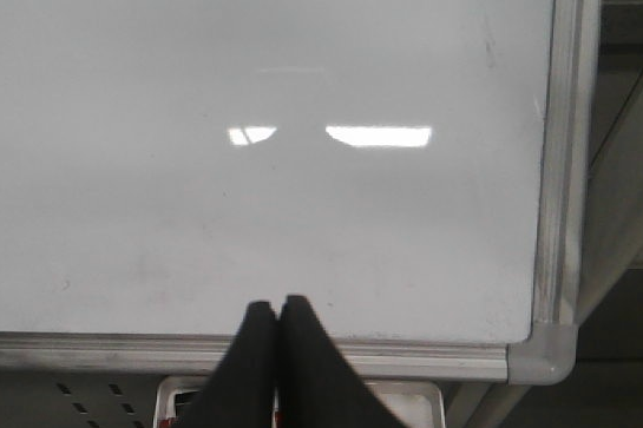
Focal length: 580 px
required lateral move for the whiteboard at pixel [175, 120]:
Left
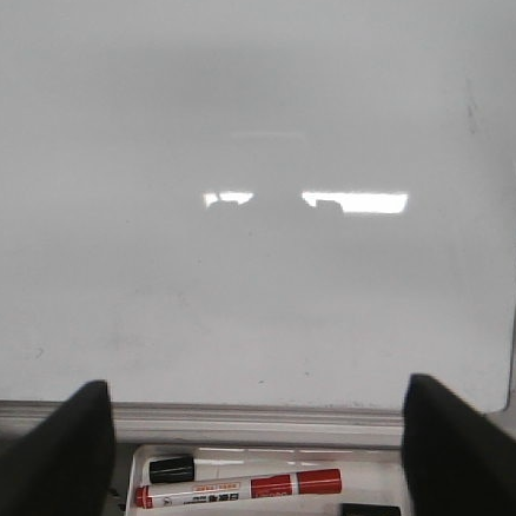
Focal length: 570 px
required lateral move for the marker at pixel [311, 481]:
Right
